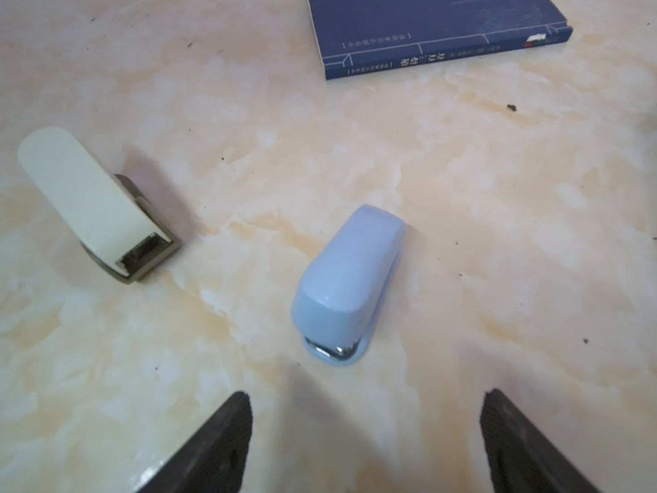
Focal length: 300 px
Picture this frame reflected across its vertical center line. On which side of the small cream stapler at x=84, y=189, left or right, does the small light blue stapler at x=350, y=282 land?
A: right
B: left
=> B
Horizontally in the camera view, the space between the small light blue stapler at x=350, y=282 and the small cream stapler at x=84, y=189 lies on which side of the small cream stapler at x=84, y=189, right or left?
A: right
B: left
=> A
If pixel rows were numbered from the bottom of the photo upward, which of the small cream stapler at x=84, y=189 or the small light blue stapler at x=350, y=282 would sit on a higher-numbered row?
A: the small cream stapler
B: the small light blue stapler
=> A
